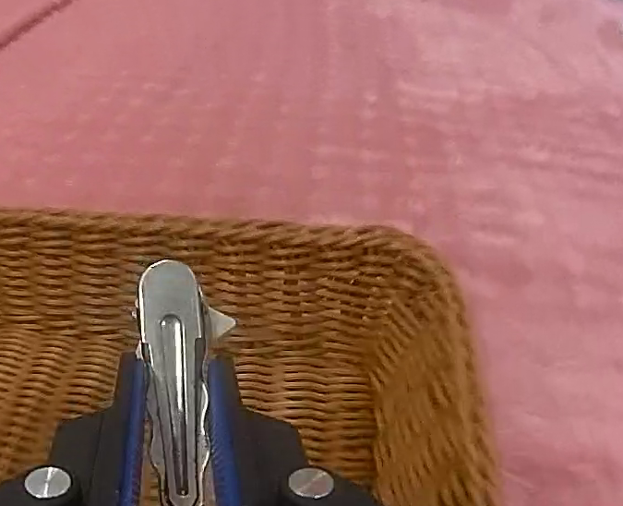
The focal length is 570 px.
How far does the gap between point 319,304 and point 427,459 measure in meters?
0.093

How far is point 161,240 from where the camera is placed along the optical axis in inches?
9.86

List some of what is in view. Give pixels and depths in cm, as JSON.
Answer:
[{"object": "wicker basket", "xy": [412, 284], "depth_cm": 24.6}, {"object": "pink bedspread", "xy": [550, 100], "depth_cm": 54.3}, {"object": "silver metal hair clip", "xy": [172, 367], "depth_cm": 11.5}]

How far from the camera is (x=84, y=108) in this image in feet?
1.518

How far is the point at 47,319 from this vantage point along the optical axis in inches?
10.33

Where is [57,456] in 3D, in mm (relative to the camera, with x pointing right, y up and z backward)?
(-39, -33, -81)

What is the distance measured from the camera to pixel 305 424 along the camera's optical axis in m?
0.235

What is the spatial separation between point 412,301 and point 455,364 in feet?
0.159

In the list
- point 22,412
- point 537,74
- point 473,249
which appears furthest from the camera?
point 537,74

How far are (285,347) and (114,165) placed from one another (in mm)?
211

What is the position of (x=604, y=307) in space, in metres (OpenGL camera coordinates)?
(0.182, -0.033, -0.315)

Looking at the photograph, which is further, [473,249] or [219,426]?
[473,249]

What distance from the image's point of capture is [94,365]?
24.9cm

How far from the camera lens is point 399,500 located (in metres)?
0.195

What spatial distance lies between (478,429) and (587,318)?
0.168 metres

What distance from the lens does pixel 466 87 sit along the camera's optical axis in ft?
1.793

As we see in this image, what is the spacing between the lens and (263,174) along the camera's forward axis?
393mm

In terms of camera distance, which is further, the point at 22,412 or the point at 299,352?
the point at 299,352
